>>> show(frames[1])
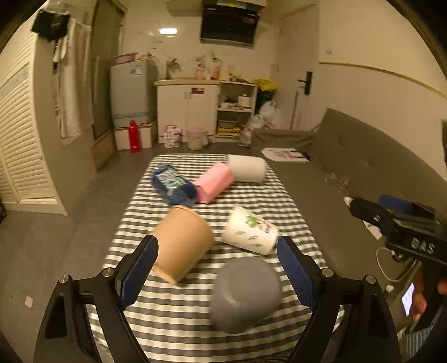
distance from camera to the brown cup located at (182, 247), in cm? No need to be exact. It's about 21cm away.
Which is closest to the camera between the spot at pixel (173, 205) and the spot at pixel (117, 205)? The spot at pixel (173, 205), I think.
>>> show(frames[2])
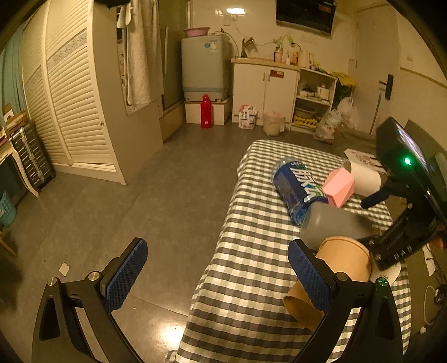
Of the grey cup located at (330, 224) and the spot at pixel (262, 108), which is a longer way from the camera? The spot at pixel (262, 108) sits farther back.
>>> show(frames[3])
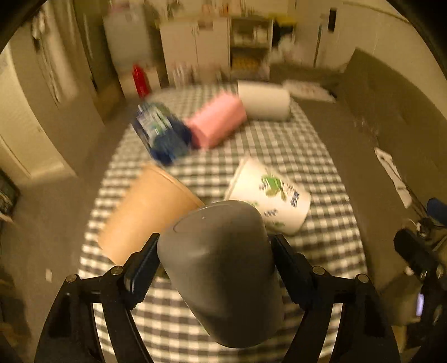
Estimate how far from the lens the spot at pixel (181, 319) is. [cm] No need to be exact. I'd say 14cm.
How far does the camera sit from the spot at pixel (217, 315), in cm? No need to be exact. 7cm or so.
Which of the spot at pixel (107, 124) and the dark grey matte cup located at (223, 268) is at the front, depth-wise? the dark grey matte cup located at (223, 268)
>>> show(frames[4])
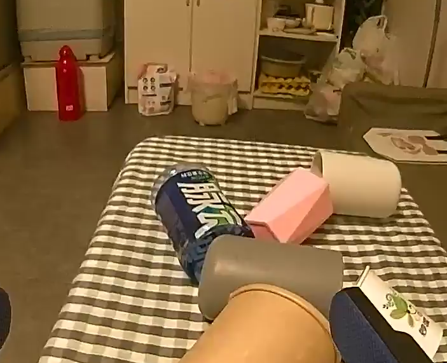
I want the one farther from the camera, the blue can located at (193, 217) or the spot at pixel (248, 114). It would be the spot at pixel (248, 114).
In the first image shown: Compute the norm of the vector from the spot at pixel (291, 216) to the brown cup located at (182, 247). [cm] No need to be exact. Best guess: 26cm.
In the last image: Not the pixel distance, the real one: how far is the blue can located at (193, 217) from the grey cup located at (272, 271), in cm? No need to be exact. It comes to 8cm.
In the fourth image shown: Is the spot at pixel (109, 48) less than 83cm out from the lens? No.
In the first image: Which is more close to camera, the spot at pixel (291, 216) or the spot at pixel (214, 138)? Closer: the spot at pixel (291, 216)
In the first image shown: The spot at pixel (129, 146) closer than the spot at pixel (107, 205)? No.
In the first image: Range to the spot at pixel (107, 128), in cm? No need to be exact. Looks like 163cm.
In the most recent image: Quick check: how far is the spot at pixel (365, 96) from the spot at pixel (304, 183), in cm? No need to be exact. Straight line: 95cm.
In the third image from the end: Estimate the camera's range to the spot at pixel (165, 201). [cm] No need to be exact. Close to 100cm.
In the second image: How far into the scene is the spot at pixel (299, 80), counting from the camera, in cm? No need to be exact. Its depth is about 158cm.
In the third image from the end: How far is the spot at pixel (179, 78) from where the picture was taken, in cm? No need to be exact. The camera is 161cm from the spot at pixel (179, 78).
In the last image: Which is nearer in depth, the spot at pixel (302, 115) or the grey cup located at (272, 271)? I'd say the grey cup located at (272, 271).
